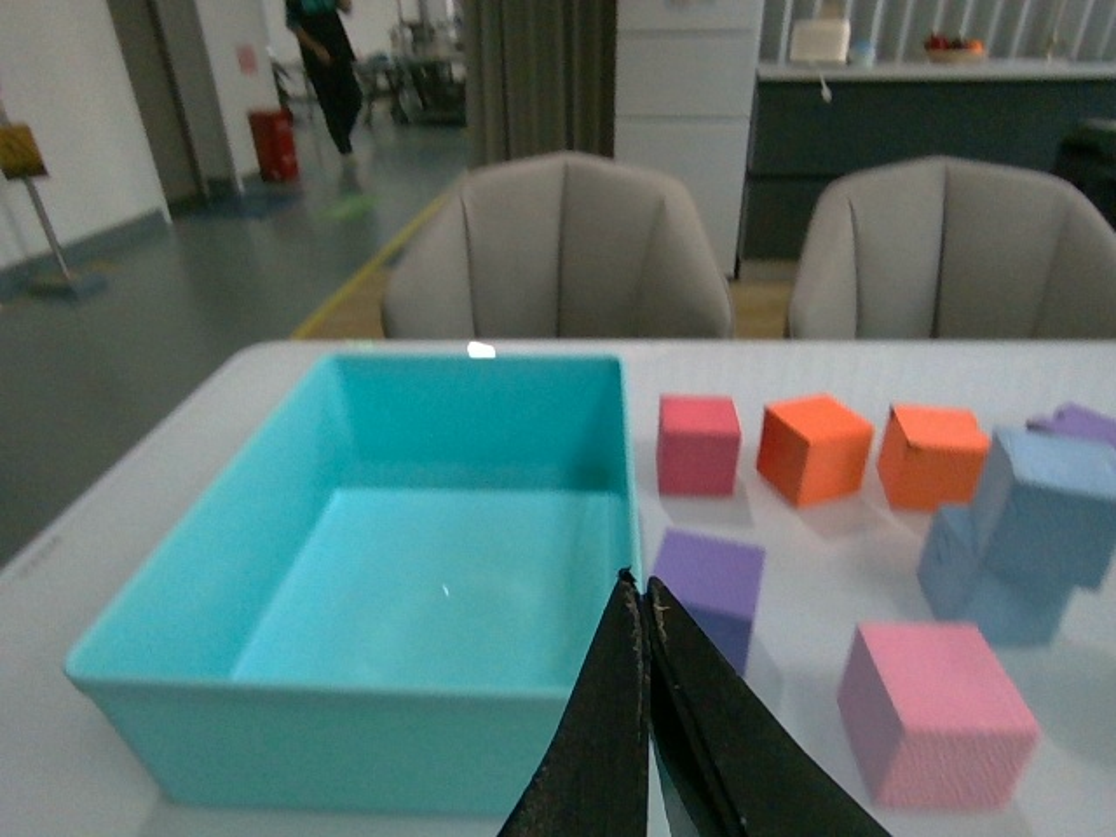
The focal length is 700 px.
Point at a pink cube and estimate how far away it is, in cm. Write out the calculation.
Pixel: (939, 724)
Endpoints: (843, 716), (1031, 716)
Apparent size = 1031 − 843 = 188 px
Real size ≈ 8.6 cm
Distance = focal length × real size / apparent size = 700 × 8.6 / 188 = 32.0 cm
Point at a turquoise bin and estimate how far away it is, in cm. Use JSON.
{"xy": [358, 628], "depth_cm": 43.7}
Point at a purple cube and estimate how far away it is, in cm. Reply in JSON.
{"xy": [710, 574], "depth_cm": 38.1}
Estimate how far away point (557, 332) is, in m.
1.04
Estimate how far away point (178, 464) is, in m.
0.61
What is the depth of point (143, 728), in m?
0.29
